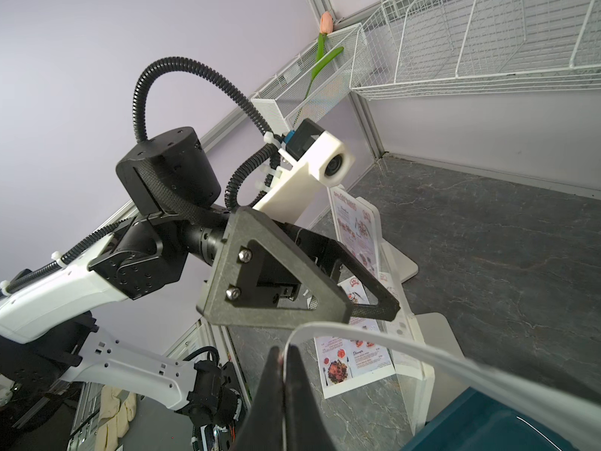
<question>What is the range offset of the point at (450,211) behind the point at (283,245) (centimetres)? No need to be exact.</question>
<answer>About 47 cm.</answer>
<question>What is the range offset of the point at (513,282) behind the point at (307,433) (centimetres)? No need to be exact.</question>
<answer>About 40 cm.</answer>
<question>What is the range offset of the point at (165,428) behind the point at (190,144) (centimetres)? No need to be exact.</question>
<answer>About 41 cm.</answer>
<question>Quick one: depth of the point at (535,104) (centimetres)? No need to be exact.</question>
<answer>Looks like 48 cm.</answer>
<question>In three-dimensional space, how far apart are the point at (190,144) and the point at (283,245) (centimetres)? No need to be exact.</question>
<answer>About 11 cm, straight-line.</answer>
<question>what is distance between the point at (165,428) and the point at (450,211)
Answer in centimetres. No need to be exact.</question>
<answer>82 cm or so.</answer>
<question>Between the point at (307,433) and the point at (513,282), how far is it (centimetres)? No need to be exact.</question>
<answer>Straight line: 53 cm.</answer>
